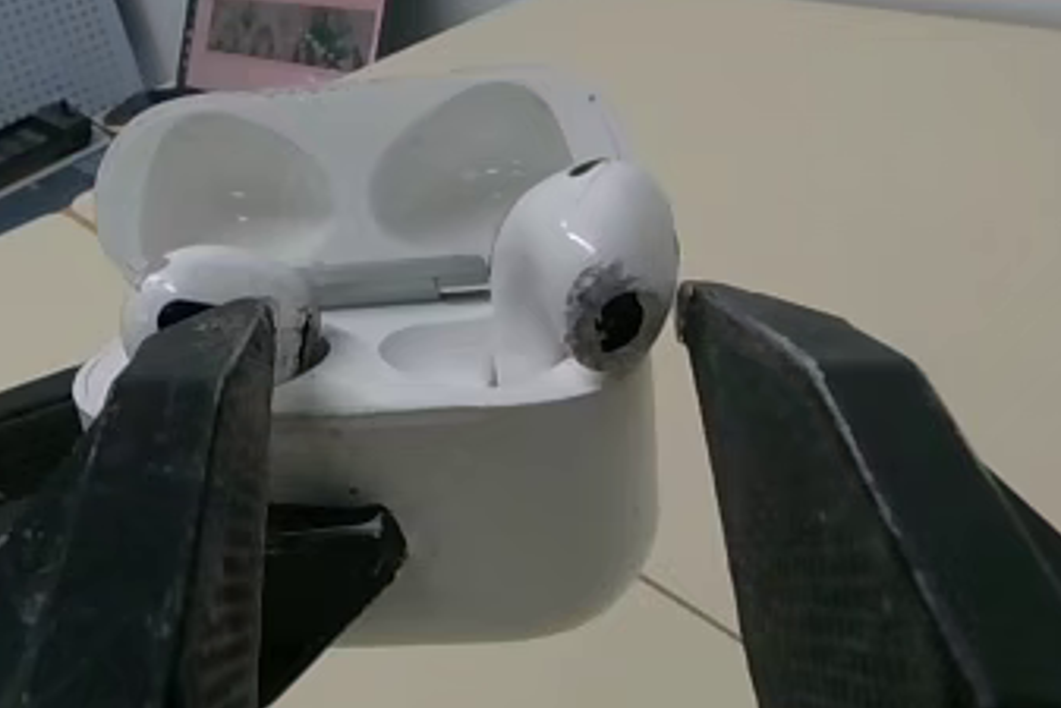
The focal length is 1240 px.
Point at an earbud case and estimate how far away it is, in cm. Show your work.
Position in the image: (379, 187)
Edge pixels: (354, 84), (405, 639)
Span in pixels = √((405 − 354)² + (639 − 84)²) = 557 px
Physical span ≈ 5.6 cm
Distance = focal length × physical span / span in pixels = 1240 × 5.6 / 557 = 12.5 cm
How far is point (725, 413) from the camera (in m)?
0.090
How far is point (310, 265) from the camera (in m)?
0.122
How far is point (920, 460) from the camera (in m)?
0.068
